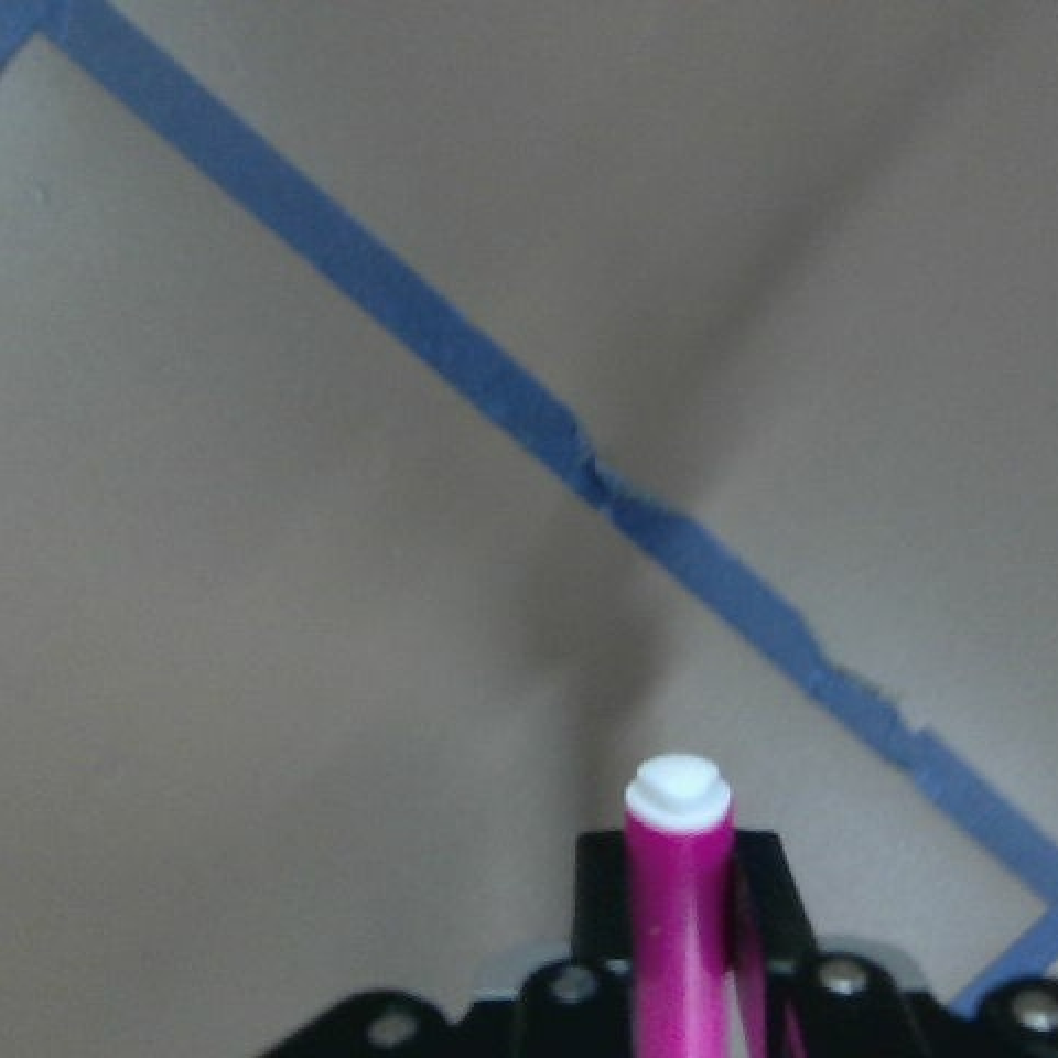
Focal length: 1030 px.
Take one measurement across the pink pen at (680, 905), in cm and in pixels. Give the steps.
Actual span ≈ 1.4 cm
Endpoints: (629, 905), (728, 905)
Apparent span = 728 - 629 = 99 px
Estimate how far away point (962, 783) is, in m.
0.191
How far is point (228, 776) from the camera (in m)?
0.185
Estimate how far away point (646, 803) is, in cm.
14.6
